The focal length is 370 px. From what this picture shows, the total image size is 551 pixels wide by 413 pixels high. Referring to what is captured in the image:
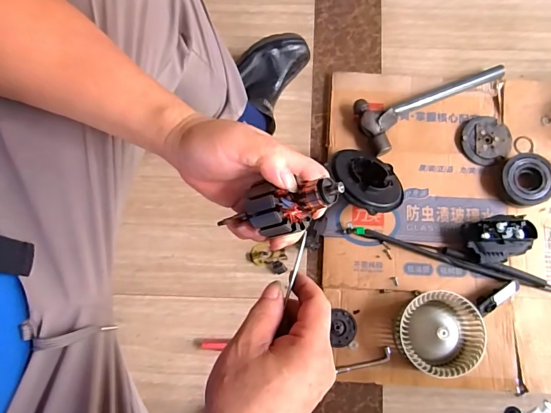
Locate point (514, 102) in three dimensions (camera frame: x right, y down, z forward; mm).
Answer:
(506, -218, 767)

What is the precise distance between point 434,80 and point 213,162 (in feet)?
2.273

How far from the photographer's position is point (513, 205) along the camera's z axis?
712 millimetres

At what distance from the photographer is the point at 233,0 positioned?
90.1 centimetres

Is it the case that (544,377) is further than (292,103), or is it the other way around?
(292,103)

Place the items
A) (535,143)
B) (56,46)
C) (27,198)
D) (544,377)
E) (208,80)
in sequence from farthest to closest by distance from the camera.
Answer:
(535,143), (544,377), (208,80), (27,198), (56,46)

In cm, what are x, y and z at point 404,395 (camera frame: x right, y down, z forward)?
(24.4, 35.7, 66.5)

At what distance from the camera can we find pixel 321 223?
735 millimetres

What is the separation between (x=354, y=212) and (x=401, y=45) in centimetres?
39.9

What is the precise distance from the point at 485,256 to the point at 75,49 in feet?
2.216

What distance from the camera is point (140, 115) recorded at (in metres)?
0.308

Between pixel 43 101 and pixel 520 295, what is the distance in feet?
2.593

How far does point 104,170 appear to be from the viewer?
40.2 centimetres

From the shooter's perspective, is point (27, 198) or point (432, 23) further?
point (432, 23)

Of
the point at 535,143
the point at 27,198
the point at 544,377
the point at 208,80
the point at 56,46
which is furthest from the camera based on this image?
the point at 535,143

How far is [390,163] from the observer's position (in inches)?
29.89

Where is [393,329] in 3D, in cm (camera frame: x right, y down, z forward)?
(22.4, 23.3, 67.4)

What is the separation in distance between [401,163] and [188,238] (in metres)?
0.463

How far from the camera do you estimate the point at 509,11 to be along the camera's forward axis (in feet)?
2.782

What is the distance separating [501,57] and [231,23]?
1.992 feet

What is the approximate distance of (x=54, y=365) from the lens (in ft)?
1.164

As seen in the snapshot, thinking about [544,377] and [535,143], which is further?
[535,143]

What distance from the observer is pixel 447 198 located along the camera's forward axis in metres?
0.737
